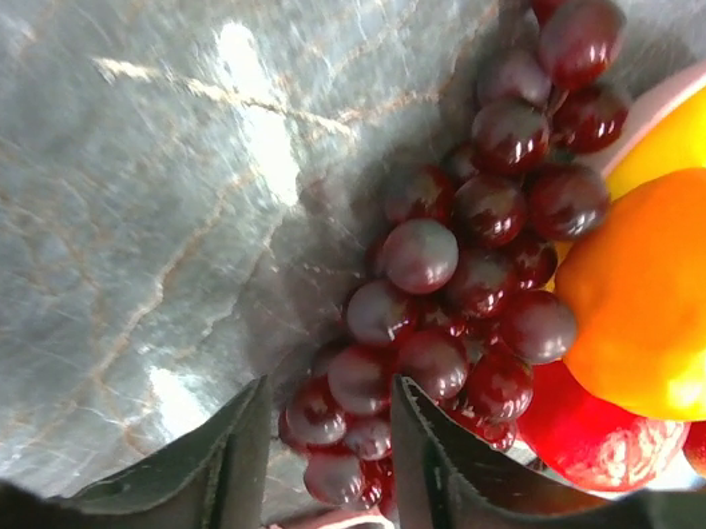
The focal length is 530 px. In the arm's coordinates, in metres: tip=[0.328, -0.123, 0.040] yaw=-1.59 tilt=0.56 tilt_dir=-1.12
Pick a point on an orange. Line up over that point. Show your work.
Orange: at (658, 286)
Going straight down, the gripper lands at: (280, 327)
Offset right in the picture ≈ 0.077 m
Offset up in the picture ≈ 0.029 m
Picture right, in the arm's axes = (cos(yaw), sin(yaw)) = (cos(-1.59), sin(-1.59)) = (-0.019, -1.000)
Picture up, in the arm's axes = (-sin(yaw), cos(yaw)) = (1.000, -0.019)
Move = offset right × picture right + offset up × picture up = 0.077 × (-0.019, -1.000) + 0.029 × (1.000, -0.019) = (0.028, -0.078) m
New position = tip + move = (0.328, -0.123) + (0.028, -0.078) = (0.356, -0.201) m
Length of the move = √(0.028² + (-0.078)²) = 0.083 m
Lined up before moving (within 0.02 m)? 0.083 ≥ 0.02, so no
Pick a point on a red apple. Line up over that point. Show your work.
Red apple: at (605, 448)
Going straight down, the gripper lands at: (280, 327)
Offset right in the picture ≈ 0.109 m
Offset up in the picture ≈ -0.062 m
Picture right, in the arm's axes = (cos(yaw), sin(yaw)) = (cos(-1.59), sin(-1.59)) = (-0.019, -1.000)
Picture up, in the arm's axes = (-sin(yaw), cos(yaw)) = (1.000, -0.019)
Move = offset right × picture right + offset up × picture up = 0.109 × (-0.019, -1.000) + (-0.062) × (1.000, -0.019) = (-0.064, -0.108) m
New position = tip + move = (0.328, -0.123) + (-0.064, -0.108) = (0.264, -0.231) m
Length of the move = √((-0.064)² + (-0.108)²) = 0.126 m
Lined up before moving (within 0.02 m)? 0.126 ≥ 0.02, so no
